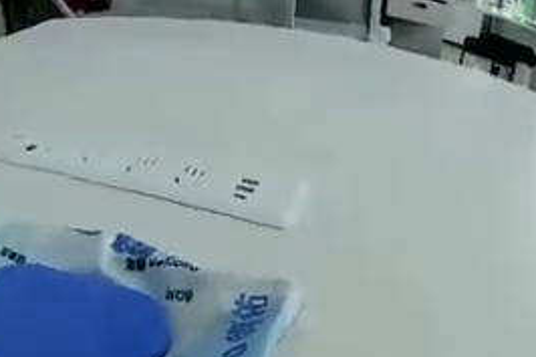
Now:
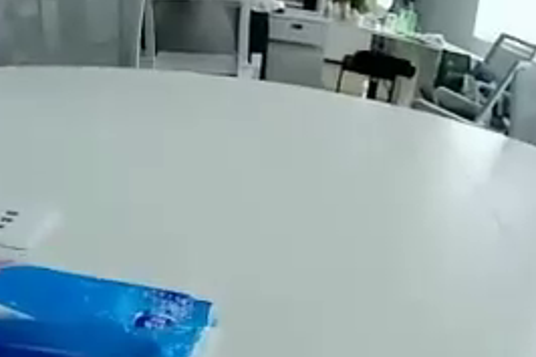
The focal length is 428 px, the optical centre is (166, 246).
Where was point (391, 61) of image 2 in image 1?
[514, 47]
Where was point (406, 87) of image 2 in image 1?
[523, 75]
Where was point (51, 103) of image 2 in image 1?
[226, 57]
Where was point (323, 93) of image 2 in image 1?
[488, 78]
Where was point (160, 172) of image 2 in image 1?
[390, 147]
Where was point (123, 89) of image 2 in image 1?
[299, 50]
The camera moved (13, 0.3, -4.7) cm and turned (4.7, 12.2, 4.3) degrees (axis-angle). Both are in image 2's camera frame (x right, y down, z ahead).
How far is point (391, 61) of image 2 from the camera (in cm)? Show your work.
Same point in image 1: (514, 47)
Lens distortion: too large to triangulate
Depth: about 216.3 cm
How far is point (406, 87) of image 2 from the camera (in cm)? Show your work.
Same point in image 1: (523, 75)
Lens distortion: too large to triangulate
Depth: about 230.7 cm
